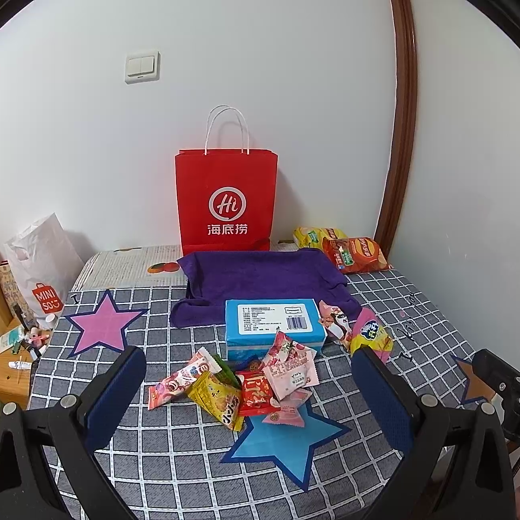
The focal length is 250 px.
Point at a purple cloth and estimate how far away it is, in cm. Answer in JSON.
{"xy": [219, 277], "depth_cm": 56.2}
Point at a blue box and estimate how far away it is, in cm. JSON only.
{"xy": [252, 322], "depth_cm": 37.6}
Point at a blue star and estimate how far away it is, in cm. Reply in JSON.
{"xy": [288, 447], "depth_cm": 25.9}
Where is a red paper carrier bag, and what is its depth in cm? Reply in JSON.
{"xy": [225, 190], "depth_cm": 52.0}
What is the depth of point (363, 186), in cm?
72.2
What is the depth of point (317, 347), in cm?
37.6
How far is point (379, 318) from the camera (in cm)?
46.6
